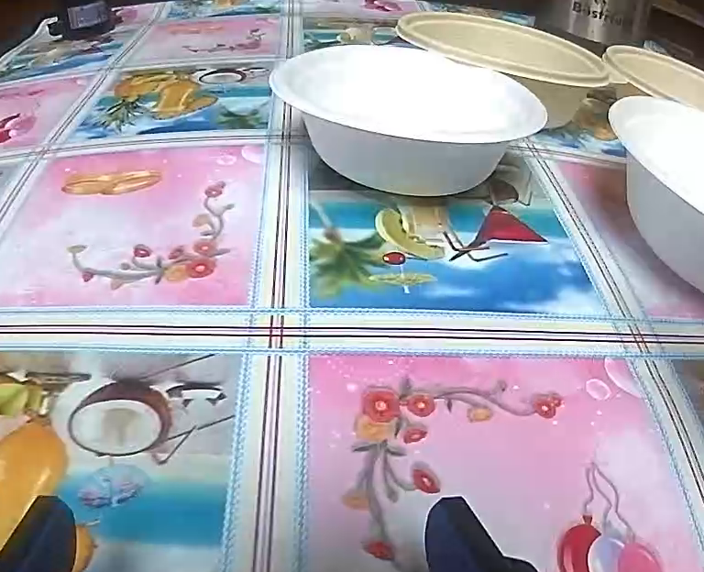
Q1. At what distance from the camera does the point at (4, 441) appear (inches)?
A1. 5.7

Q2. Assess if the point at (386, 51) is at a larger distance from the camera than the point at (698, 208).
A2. yes

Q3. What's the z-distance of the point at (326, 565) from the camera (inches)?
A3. 5.1

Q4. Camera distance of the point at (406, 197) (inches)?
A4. 10.3

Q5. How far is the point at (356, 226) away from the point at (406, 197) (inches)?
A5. 1.4

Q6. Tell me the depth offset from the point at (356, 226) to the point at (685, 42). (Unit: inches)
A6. 37.4

